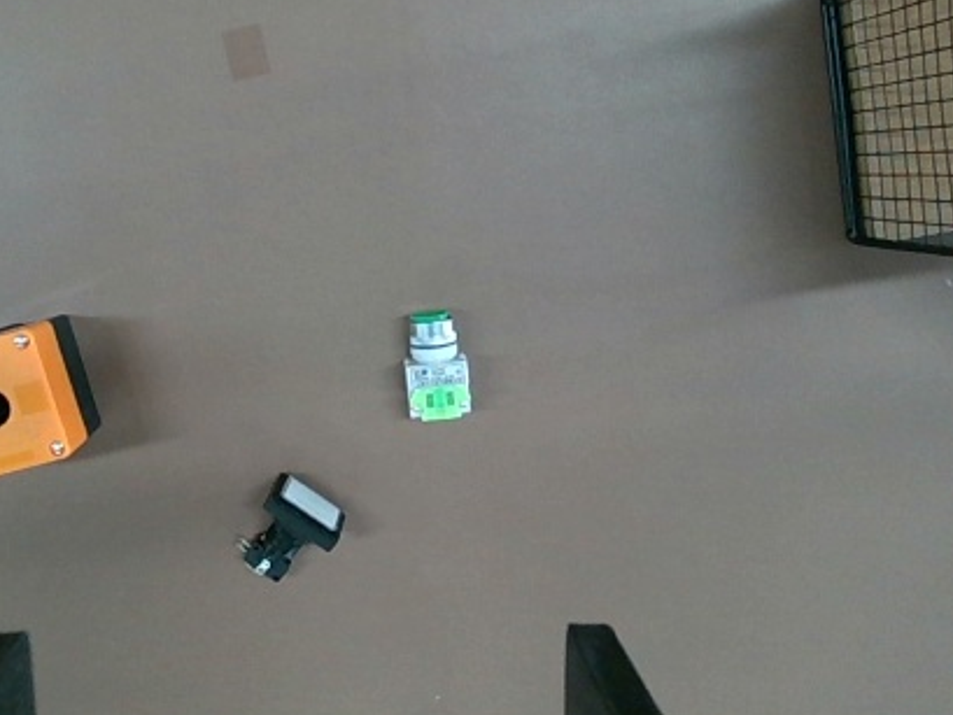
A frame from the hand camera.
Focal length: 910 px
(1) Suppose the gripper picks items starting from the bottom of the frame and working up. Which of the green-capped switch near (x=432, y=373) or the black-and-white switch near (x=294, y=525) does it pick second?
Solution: the green-capped switch
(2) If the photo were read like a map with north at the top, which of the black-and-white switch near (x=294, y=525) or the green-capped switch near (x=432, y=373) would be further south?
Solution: the black-and-white switch
